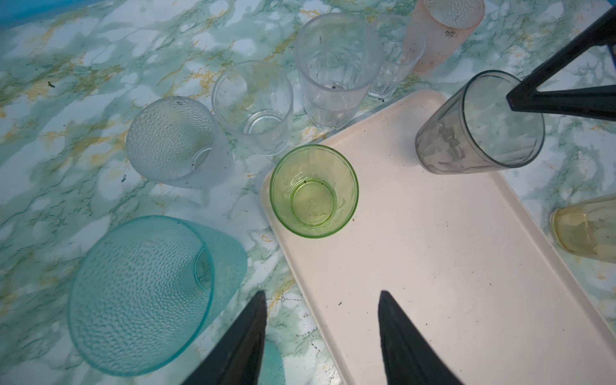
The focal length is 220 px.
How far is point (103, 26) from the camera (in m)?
0.294
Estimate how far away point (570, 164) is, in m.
0.289
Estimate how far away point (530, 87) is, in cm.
16.1
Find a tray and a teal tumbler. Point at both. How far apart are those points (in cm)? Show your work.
Tray: at (441, 239), depth ≈ 25.2 cm
Teal tumbler: at (159, 277), depth ≈ 18.2 cm
Offset in the image plane ≈ 27.7 cm
Depth offset = 25.2 − 18.2 = 7.0 cm
Total distance = √(offset in the image plane² + depth offset²) = √(27.7² + 7.0²) = 28.6 cm
